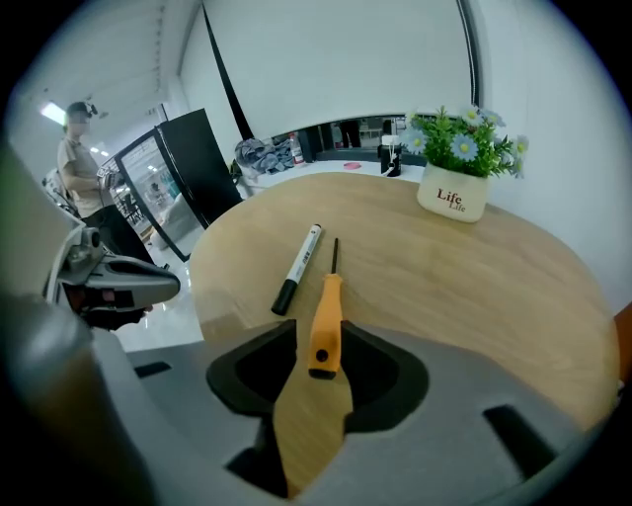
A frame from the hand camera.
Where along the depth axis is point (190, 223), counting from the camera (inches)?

68.6 inches

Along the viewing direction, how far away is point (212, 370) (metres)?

0.042 metres

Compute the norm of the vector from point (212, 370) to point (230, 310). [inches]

5.6 inches

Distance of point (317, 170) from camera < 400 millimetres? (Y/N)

N

